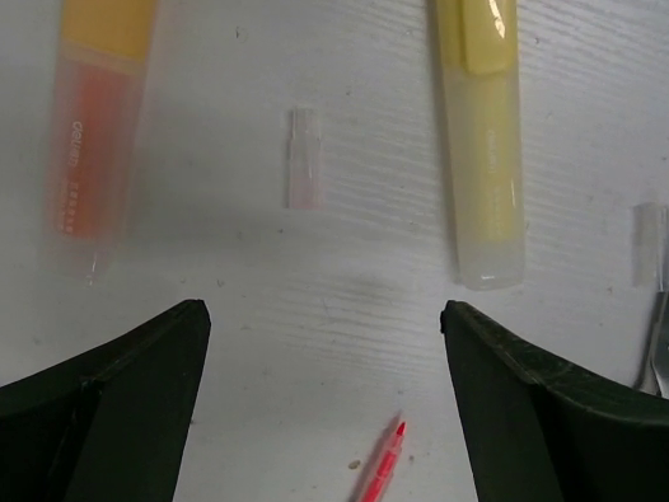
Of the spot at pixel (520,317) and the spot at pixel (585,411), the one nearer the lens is the spot at pixel (585,411).
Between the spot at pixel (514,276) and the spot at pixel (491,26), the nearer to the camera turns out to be the spot at pixel (491,26).
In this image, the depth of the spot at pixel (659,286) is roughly 191 mm.
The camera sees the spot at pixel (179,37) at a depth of 156 mm.
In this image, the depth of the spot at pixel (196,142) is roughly 166 mm.
